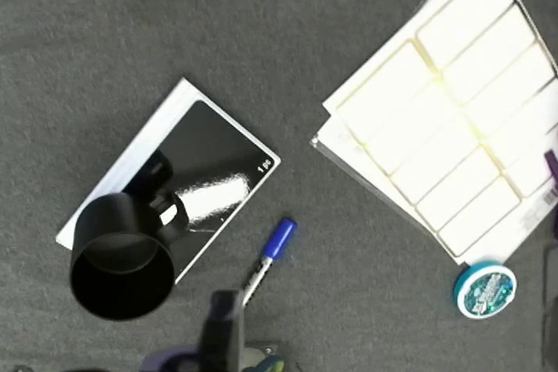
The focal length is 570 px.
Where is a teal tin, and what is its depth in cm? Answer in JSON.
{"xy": [484, 291], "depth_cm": 74.5}
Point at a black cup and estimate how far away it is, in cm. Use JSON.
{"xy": [110, 218], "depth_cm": 47.1}
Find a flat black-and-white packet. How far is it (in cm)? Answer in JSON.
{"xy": [208, 145], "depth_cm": 54.5}
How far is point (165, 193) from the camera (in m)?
0.556
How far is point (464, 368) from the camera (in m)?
0.809
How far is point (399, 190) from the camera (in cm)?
64.3
